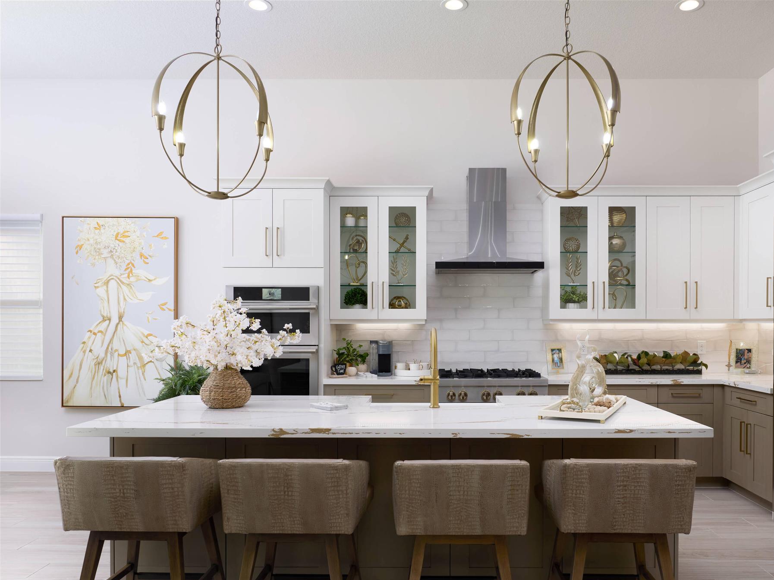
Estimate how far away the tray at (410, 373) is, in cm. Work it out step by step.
Edge pixels: (393, 373), (430, 373)
Physical span ≈ 32.6 cm
Span in the image = 430 − 393 = 37 px
Focal length ≈ 610 px
Distance from the camera = focal length × physical span ÷ span in the image = 610 × 32.6 ÷ 37 = 537.5 cm
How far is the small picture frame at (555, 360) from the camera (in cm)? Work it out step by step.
Edge pixels: (555, 343), (556, 374)
Physical span ≈ 27.4 cm
Span in the image = √((556 − 555)² + (374 − 343)²) = 31 px
Distance from the camera = focal length × physical span ÷ span in the image = 610 × 27.4 ÷ 31 = 539.2 cm
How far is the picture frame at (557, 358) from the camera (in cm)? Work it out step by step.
Edge pixels: (555, 343), (557, 374)
Physical span ≈ 27.9 cm
Span in the image = √((557 − 555)² + (374 − 343)²) = 31 px
Distance from the camera = focal length × physical span ÷ span in the image = 610 × 27.9 ÷ 31 = 549.0 cm
